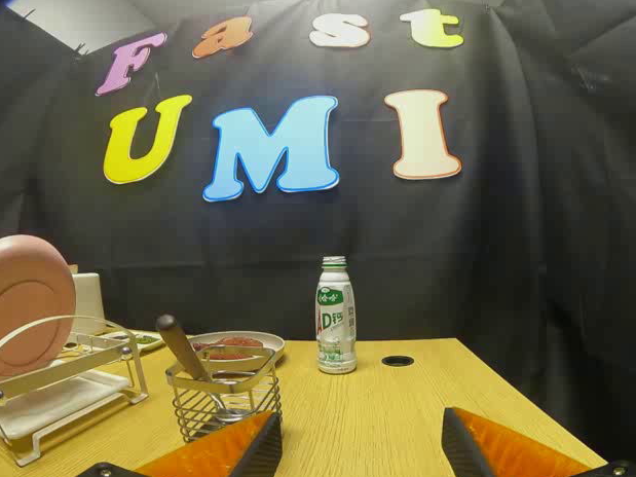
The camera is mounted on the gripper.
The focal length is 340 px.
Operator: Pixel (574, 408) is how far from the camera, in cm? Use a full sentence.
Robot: Pixel (574, 408) is at a depth of 46.2 cm.
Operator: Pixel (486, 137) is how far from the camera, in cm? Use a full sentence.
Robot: Pixel (486, 137) is at a depth of 74.6 cm.
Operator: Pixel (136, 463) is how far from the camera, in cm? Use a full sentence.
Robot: Pixel (136, 463) is at a depth of 18.8 cm.
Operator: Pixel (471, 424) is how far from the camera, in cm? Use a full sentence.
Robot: Pixel (471, 424) is at a depth of 10.5 cm.
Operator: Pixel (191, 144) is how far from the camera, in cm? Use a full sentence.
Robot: Pixel (191, 144) is at a depth of 84.9 cm.
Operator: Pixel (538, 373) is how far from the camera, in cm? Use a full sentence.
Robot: Pixel (538, 373) is at a depth of 62.5 cm.
